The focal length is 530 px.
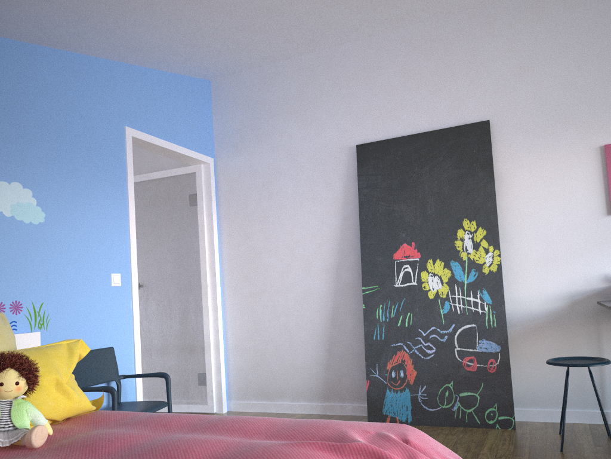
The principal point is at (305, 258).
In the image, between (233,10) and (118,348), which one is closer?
(233,10)

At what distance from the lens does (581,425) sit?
128 inches

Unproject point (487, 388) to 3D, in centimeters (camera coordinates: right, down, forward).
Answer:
(116, 83, 336)

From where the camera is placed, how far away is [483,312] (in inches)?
135

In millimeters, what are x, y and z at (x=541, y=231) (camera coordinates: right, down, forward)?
(1542, -176, 3452)

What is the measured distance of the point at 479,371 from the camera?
339 centimetres

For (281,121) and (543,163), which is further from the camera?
(281,121)

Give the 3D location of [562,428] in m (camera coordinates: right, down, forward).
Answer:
(1.36, 0.90, 2.80)

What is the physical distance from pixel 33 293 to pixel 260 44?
2.23 m

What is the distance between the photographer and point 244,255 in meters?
4.39

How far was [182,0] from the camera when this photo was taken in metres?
2.70

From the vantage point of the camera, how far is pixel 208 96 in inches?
179

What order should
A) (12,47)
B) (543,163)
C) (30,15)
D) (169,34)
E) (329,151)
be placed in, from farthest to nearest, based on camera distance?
1. (329,151)
2. (543,163)
3. (169,34)
4. (12,47)
5. (30,15)

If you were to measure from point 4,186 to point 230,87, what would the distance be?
7.47ft

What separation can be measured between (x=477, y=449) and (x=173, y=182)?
125 inches

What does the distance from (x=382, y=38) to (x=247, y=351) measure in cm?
266

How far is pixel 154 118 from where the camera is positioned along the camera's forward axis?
3868 mm

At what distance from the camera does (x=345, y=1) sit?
3.12 meters

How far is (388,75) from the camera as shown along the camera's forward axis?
3.93 metres

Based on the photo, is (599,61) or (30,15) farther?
(599,61)

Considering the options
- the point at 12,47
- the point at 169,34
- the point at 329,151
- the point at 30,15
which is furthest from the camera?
the point at 329,151

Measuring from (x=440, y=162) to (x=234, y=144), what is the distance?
1.76 m

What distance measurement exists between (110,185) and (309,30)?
169 cm
